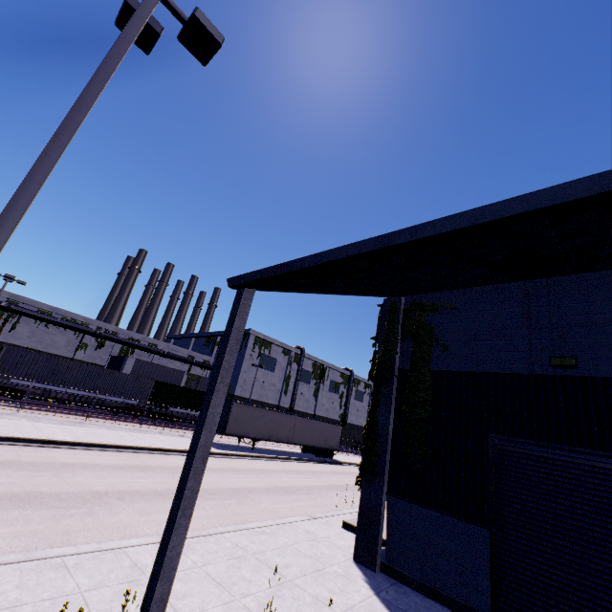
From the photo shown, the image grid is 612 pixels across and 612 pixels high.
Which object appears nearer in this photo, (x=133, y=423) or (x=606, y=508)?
(x=606, y=508)

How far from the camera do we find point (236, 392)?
48312mm

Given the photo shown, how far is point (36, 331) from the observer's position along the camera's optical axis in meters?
39.5

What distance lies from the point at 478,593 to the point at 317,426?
27.0 m

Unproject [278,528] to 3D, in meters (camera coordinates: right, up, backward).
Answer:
(-0.83, -6.77, -9.31)

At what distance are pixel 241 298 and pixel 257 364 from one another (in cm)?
4836

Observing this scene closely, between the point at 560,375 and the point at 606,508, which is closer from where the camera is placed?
the point at 606,508

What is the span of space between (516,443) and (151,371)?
43269 millimetres

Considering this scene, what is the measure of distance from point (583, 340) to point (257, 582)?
8.69 meters

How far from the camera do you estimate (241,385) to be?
1933 inches

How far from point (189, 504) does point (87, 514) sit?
19.2 feet

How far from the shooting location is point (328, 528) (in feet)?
33.7

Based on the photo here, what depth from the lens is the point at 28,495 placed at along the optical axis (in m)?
8.52

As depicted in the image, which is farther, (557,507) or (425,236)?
(557,507)

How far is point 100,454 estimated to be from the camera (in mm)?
14852

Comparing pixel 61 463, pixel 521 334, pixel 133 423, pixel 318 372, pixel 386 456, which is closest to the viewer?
pixel 521 334

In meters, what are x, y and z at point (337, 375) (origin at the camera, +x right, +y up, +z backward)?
(6.93, -15.46, -68.25)

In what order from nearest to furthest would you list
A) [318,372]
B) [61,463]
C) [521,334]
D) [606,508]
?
[606,508]
[521,334]
[61,463]
[318,372]

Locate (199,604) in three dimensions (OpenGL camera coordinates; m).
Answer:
(-1.77, -4.96, -5.07)

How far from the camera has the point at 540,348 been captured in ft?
24.2

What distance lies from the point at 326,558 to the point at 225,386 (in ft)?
19.8

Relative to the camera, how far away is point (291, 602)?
5664 millimetres

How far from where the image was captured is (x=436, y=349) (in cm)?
904
